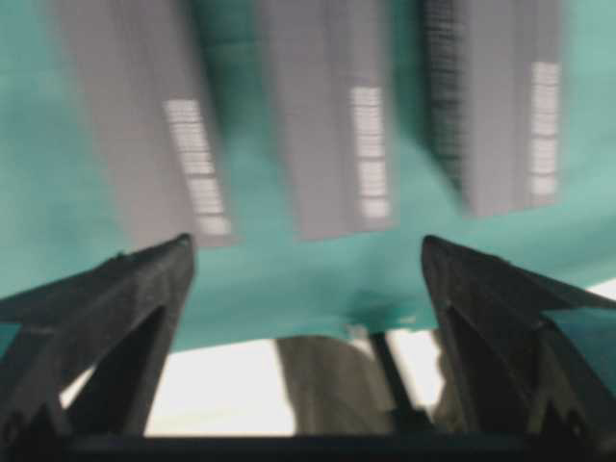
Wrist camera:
**Question:** How far does the camera sit from the point at (67, 302)? I need it in cm.
**Answer:** It's 11.2 cm away.

**Question:** The point at (45, 403) and the point at (83, 252): which one is nearer to the camera?
**Answer:** The point at (45, 403).

**Question:** Let me know the depth of the point at (53, 447). I need it in cm.
**Answer:** Maybe 9.8 cm.

**Question:** Looking at this photo, what's the depth of the point at (226, 40)? I need it in cm.
**Answer:** Around 35.5 cm.

**Question:** From the camera, how far is the point at (154, 26)? I need it in cm.
**Answer:** 26.2 cm or so.

**Question:** quick q: the point at (271, 69) under 20 cm from the cam? Yes or no?
**Answer:** no

